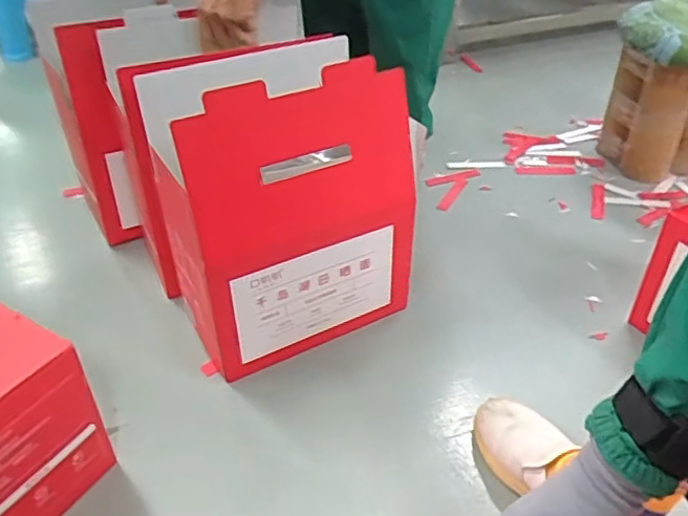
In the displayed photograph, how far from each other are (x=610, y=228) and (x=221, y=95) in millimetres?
795

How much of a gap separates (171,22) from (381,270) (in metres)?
0.50

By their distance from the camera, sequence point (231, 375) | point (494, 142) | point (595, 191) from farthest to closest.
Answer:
point (494, 142)
point (595, 191)
point (231, 375)

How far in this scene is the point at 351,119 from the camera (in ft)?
2.51

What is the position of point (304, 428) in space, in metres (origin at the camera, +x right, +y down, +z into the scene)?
(-0.050, 0.217, 0.795)

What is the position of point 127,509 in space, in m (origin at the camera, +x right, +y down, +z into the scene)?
(-0.244, 0.283, 0.704)

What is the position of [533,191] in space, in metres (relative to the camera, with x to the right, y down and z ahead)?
(0.383, -0.135, 1.265)

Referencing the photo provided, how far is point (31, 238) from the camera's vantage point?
4.001 feet

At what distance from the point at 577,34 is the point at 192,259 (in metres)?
1.69

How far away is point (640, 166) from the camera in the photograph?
1.38m

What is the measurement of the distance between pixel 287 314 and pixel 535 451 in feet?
1.18

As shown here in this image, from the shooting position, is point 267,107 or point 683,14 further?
point 683,14

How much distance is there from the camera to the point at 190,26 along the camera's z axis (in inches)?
37.48

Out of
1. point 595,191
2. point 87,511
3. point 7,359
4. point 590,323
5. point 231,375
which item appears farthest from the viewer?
point 595,191

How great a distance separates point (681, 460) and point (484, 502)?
0.37 metres

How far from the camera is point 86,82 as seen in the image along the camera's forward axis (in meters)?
0.98

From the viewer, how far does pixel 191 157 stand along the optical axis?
685mm

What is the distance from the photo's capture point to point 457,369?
89.2 centimetres

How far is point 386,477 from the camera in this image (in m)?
0.74

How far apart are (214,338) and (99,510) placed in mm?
251

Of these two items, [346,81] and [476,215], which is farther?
[476,215]

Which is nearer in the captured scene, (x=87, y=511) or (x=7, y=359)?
(x=7, y=359)

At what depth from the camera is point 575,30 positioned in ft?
6.58
